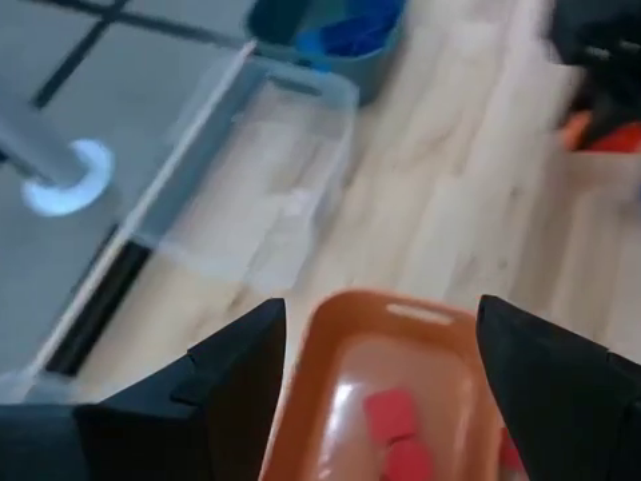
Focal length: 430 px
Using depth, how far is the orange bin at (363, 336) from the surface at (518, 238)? around 16.8 cm
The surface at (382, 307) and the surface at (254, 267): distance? around 14.1 cm
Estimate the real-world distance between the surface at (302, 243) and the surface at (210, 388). around 34.5 cm
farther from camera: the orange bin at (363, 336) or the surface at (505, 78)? the surface at (505, 78)
